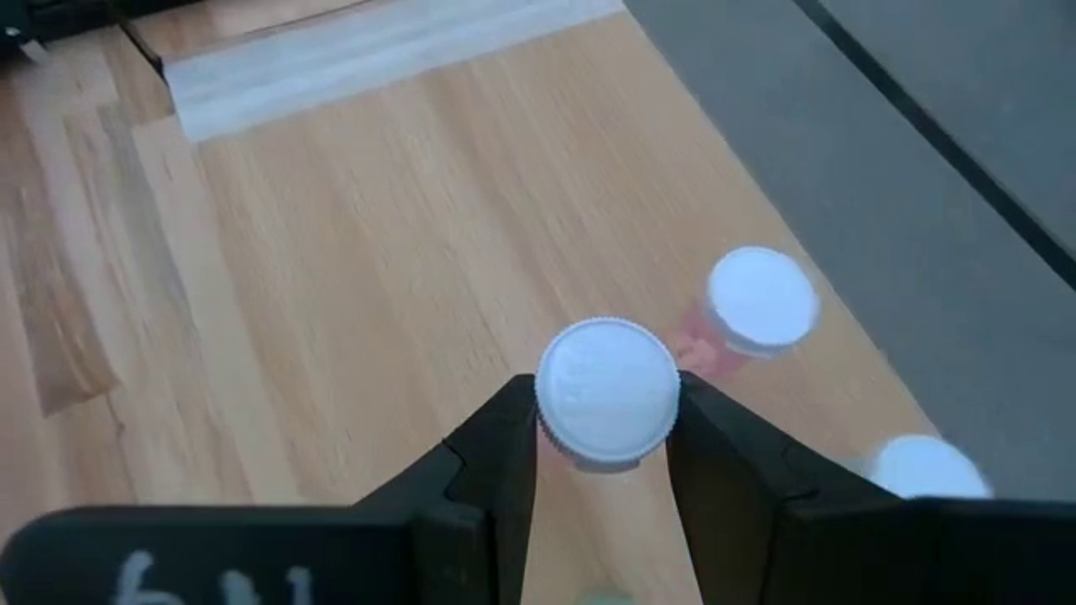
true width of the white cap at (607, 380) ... 0.026 metres
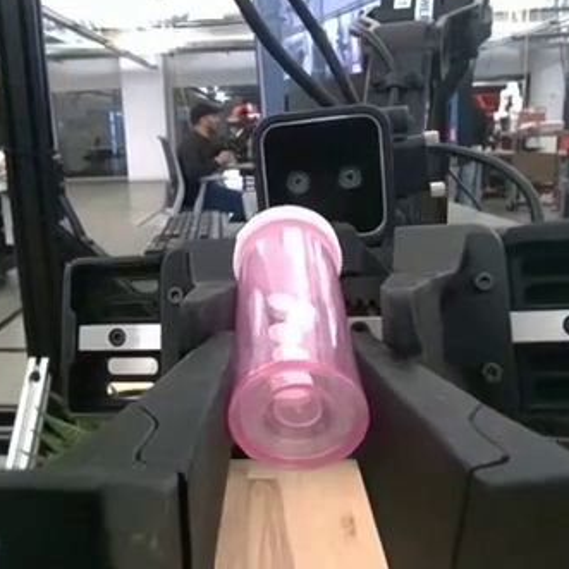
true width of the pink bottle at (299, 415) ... 0.020 metres
